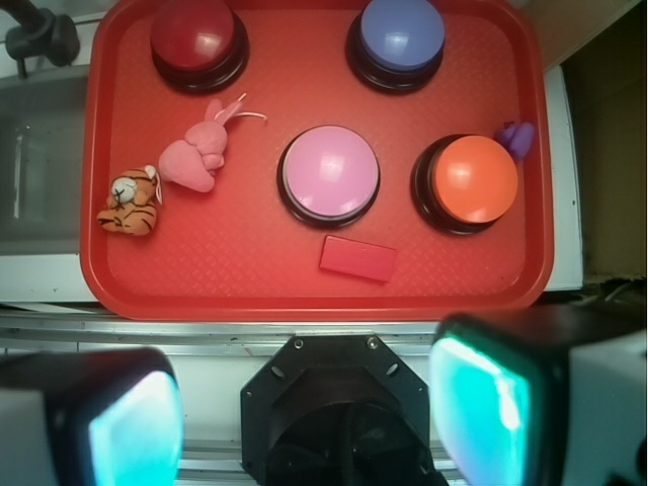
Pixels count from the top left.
**Tell me the distance between the camera and the pink button at pixel (329, 172).**
262 mm.

**Report the depth value at the surface at (473, 31).**
299 mm.

**Could you estimate how far the surface at (498, 290) is from the camera?**
290 mm.

**Can you tell how far the surface at (321, 44) is from the camera?**
294 mm.

**How far does the camera sit from the surface at (302, 309)?**
277 mm.

**Find the distance between the surface at (302, 309) and the pink button at pixel (329, 172).**
113 mm.

